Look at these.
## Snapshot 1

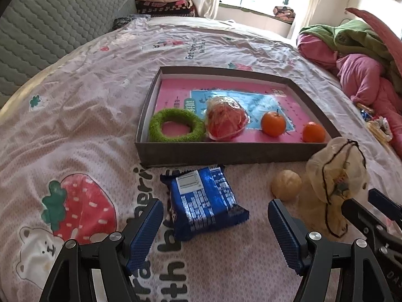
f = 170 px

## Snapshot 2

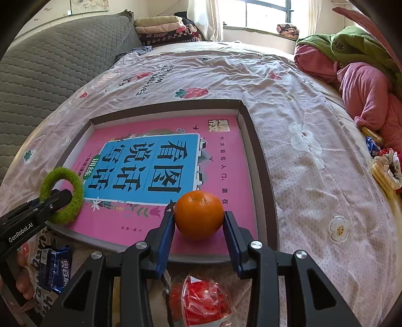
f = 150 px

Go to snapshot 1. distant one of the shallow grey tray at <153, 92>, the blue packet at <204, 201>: shallow grey tray
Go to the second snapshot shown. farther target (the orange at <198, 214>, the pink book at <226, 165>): pink book
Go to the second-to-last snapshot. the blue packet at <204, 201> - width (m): 0.055
